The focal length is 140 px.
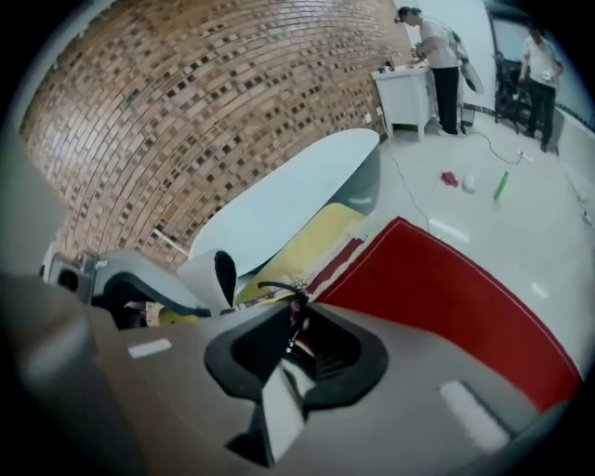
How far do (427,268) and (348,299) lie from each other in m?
0.08

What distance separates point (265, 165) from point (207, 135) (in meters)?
0.41

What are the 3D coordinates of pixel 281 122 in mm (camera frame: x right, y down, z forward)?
(-140, -758, 799)

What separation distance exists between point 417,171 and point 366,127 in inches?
27.53

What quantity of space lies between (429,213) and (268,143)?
1224 mm

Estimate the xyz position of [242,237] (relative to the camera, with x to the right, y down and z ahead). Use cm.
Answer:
(-28.5, 1.7, 63.9)

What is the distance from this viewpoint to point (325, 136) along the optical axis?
102.3cm

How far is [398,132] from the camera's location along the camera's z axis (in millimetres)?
1367

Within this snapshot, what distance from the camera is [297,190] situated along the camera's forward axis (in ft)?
2.17

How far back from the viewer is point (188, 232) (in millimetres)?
798

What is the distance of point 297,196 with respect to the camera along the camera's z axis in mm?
629

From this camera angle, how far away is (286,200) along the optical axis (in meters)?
0.64

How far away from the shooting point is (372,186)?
0.85 metres

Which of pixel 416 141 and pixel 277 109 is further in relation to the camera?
pixel 416 141

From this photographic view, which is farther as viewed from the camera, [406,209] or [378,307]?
[406,209]

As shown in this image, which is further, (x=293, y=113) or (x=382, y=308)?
(x=293, y=113)

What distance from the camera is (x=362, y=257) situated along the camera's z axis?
0.436 feet

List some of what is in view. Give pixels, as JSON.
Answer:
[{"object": "white strip", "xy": [278, 404]}]
